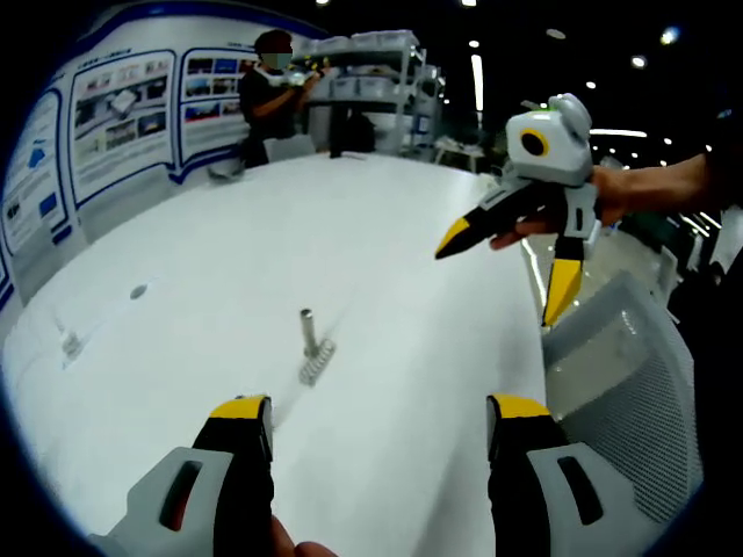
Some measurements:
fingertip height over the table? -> 3.7in
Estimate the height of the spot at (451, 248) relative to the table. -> 4.2in
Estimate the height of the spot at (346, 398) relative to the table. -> 0.0in
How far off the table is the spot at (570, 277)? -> 6.0in
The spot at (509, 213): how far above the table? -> 6.0in
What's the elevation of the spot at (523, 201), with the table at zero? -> 6.6in
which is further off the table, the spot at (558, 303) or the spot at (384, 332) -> the spot at (558, 303)
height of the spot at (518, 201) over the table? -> 6.5in
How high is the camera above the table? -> 8.2in
